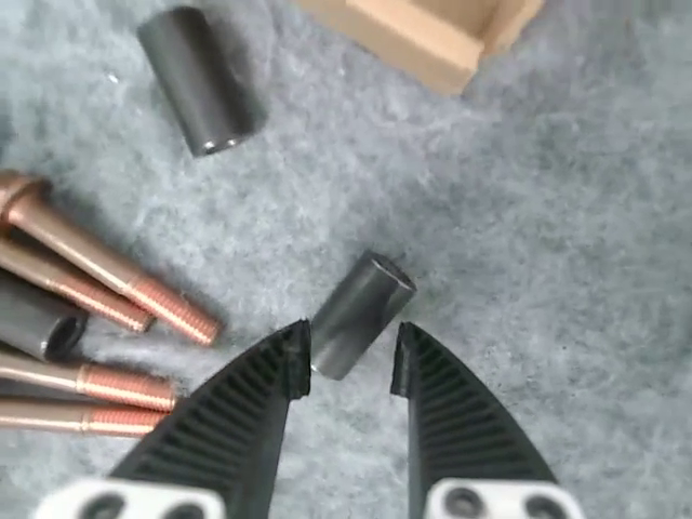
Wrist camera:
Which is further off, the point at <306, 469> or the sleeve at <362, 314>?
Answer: point at <306, 469>
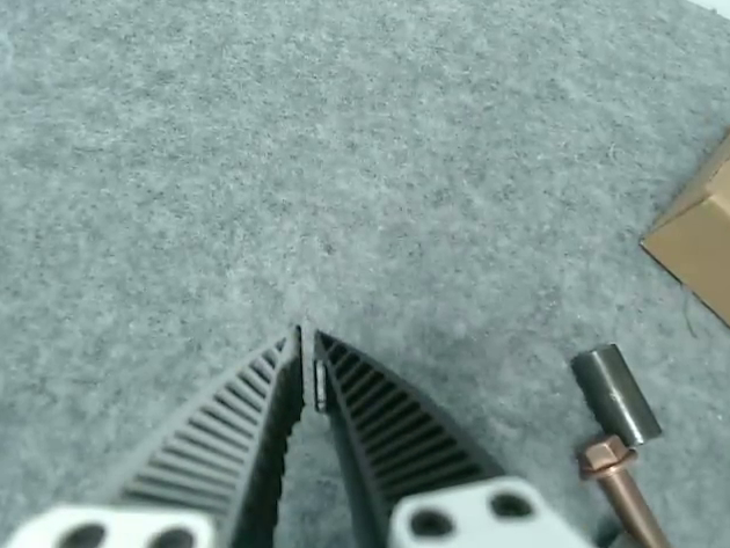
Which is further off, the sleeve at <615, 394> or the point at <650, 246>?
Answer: point at <650, 246>
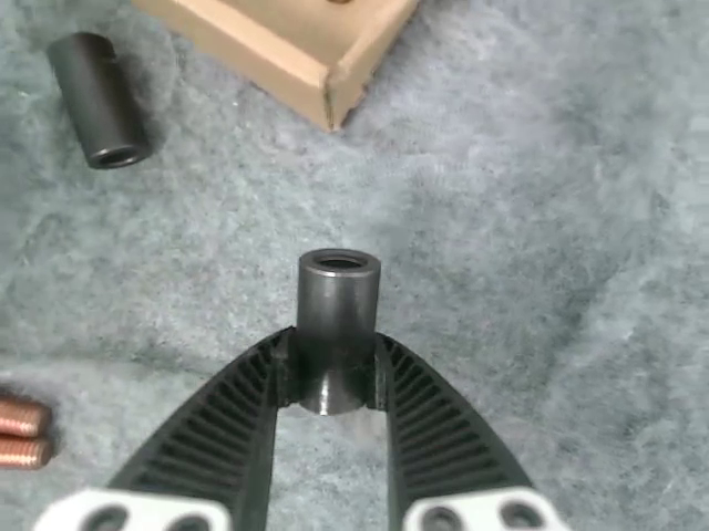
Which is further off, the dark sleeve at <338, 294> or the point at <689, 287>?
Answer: point at <689, 287>
